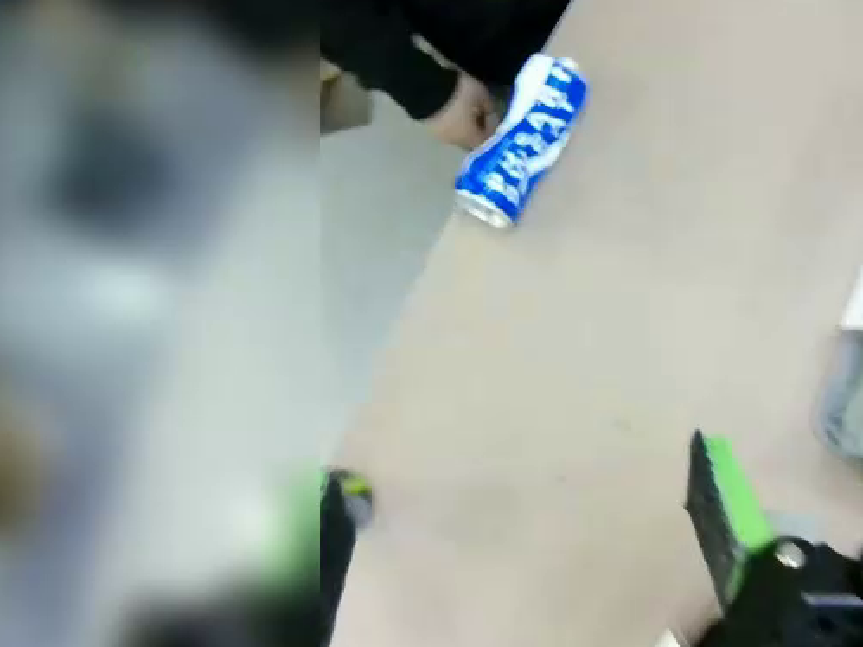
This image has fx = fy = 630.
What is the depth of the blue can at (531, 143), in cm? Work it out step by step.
True size ≈ 5.0 cm
Opposite edges: (501, 125), (557, 159)
Apparent size = √((557 - 501)² + (159 - 125)²) = 66 px
Depth = focal length · true size / apparent size = 630 · 5.0 / 66 = 47.7 cm
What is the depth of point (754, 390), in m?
0.406
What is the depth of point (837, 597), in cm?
8.4
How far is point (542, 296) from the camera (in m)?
0.462
